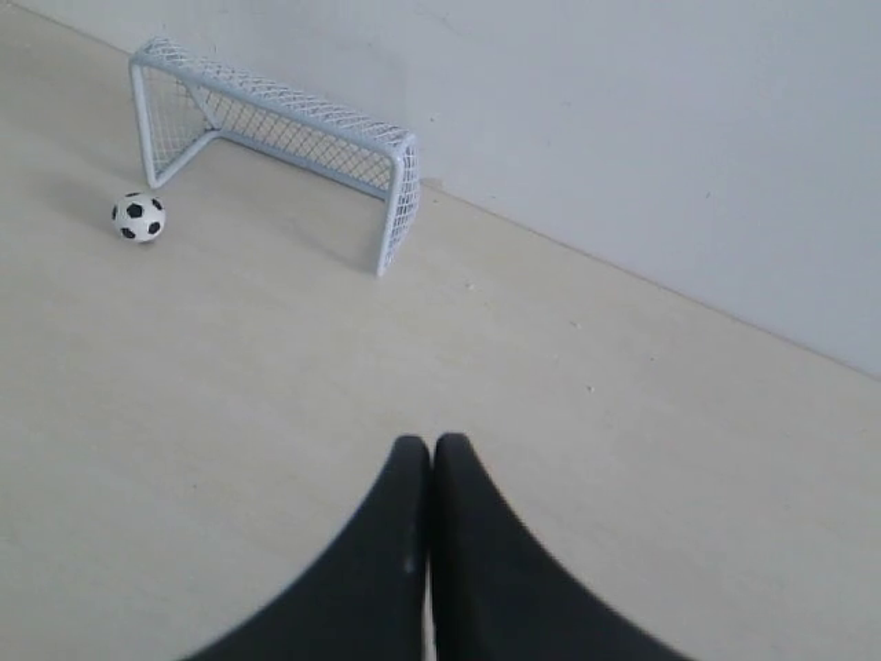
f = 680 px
Would lifting the soccer ball straight up in the picture leave it on the right side of the image? -> no
In normalised coordinates running from -1 at the right edge to +1 at the left edge, is the goal's horizontal coordinate negative or positive? -> positive
